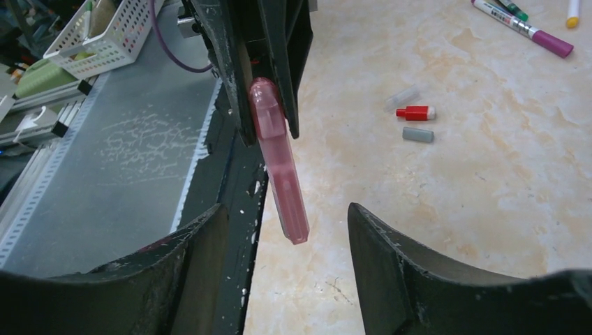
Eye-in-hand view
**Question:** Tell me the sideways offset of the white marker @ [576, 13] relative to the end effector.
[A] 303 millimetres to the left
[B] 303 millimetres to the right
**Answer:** B

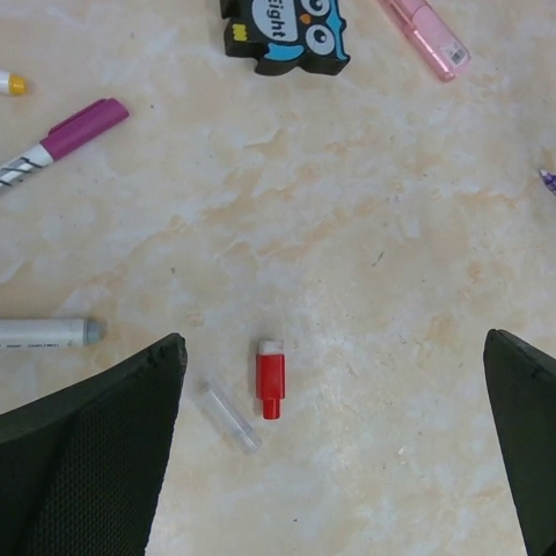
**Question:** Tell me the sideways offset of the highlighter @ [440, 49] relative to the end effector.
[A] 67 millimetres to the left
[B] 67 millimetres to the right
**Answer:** B

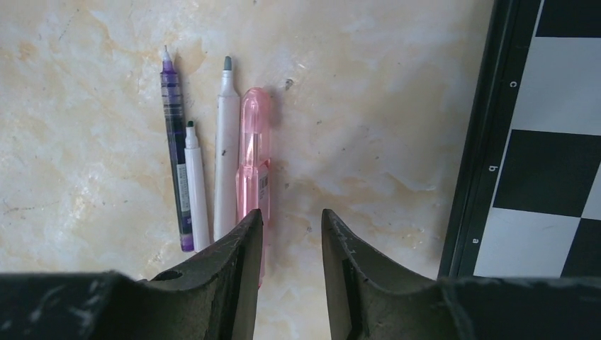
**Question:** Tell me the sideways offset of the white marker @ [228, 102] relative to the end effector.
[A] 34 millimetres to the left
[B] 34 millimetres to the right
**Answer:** A

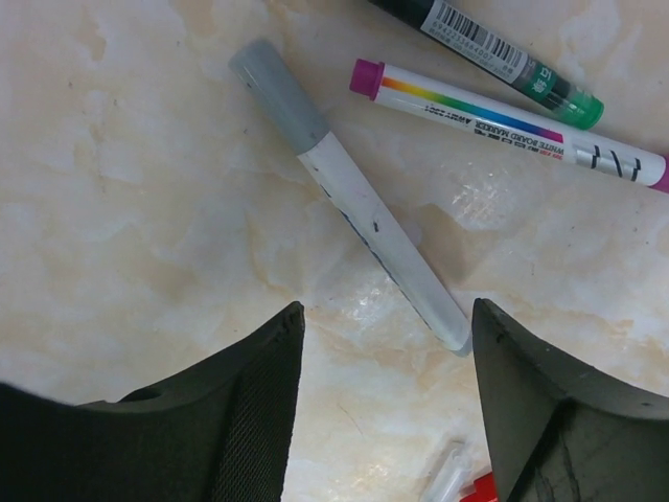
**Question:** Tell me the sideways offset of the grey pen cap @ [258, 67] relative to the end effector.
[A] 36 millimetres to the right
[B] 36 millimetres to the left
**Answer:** B

